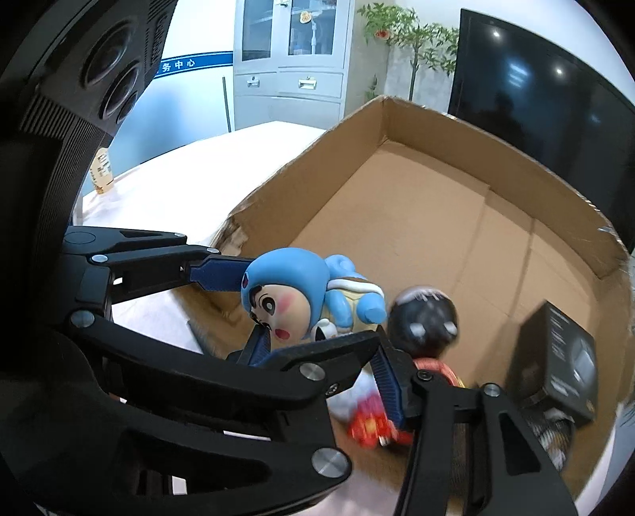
**What is the distance between the camera and pixel (300, 290)?**
0.116 m.

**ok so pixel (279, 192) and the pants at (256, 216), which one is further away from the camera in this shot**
Pants not found.

**how far away is the grey cabinet at (290, 68) from the camera in this shot**
0.880 m.

